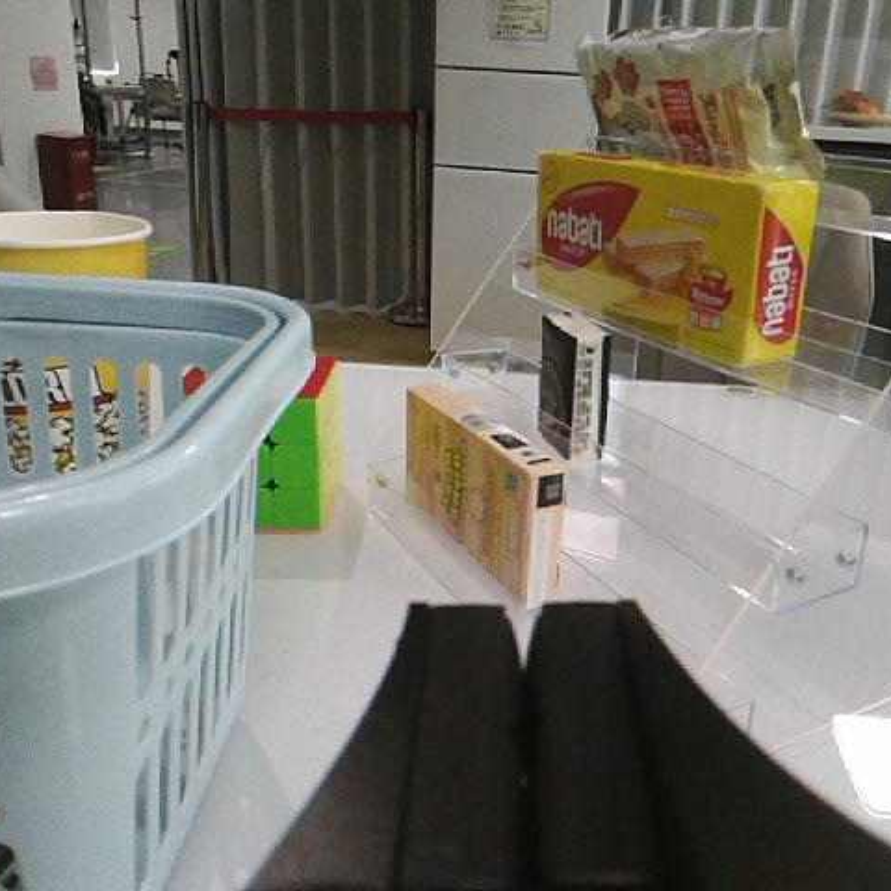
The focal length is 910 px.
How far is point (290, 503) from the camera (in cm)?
57.4
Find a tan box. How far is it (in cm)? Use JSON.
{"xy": [489, 487], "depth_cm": 51.1}
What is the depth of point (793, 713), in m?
0.437
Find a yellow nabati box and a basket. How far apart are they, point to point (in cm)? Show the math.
Yellow nabati box: at (687, 255), depth ≈ 47.7 cm
Basket: at (97, 426), depth ≈ 39.5 cm
Offset in the image plane ≈ 28.4 cm
Depth offset = 47.7 - 39.5 = 8.2 cm
Distance = √(offset in the image plane² + depth offset²) = √(28.4² + 8.2²) = 29.6 cm
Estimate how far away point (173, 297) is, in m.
0.382
